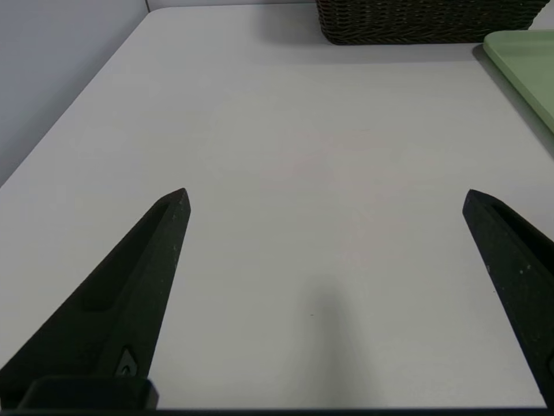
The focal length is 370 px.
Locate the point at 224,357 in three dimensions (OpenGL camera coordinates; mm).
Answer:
(-25, -71, -178)

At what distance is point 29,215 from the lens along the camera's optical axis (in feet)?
0.845

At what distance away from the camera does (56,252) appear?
9.17 inches

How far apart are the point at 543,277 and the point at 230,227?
18.0 cm

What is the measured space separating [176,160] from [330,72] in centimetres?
19.3

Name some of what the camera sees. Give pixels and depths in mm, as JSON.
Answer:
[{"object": "white counter", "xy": [320, 138], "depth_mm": 301}]

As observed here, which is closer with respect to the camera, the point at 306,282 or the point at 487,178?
the point at 306,282

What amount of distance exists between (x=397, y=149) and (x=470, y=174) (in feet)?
0.184

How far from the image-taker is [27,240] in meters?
0.242

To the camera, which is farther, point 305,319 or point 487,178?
point 487,178

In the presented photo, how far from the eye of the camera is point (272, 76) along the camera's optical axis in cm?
38.5

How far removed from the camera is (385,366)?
0.552 ft

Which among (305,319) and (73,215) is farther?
(73,215)

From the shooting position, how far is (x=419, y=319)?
0.602 ft

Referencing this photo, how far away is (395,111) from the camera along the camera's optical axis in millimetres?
324

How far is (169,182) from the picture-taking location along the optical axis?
0.896ft

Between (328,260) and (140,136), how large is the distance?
7.90 inches

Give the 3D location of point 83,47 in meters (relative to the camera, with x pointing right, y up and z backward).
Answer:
(-0.214, 0.179, -0.422)
